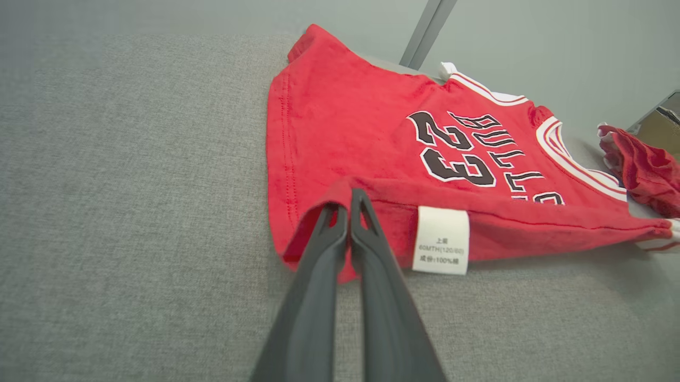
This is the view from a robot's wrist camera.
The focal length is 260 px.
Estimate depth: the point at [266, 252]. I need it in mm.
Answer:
144 millimeters
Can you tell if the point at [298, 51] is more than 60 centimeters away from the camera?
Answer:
no
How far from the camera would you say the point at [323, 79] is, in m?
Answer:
0.249 meters
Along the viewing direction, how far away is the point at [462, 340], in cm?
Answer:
14.9 centimeters
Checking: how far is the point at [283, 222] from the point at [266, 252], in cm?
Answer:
2.0 centimeters
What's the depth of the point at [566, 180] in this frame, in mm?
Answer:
278 millimeters
